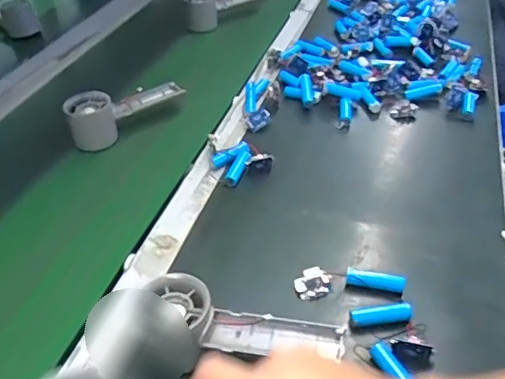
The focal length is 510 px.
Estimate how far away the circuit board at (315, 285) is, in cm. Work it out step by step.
Endpoints: (293, 282), (331, 282)
Real size ≈ 3.4 cm
Size in the image = 331 - 293 = 38 px
Depth = focal length × real size / size in the image = 510 × 3.4 / 38 = 45.6 cm
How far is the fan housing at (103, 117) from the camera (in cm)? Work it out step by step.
Endpoints: (69, 129), (186, 91)
Real size ≈ 16.1 cm
Size in the image = √((186 - 69)² + (129 - 91)²) = 123 px
Depth = focal length × real size / size in the image = 510 × 16.1 / 123 = 66.8 cm
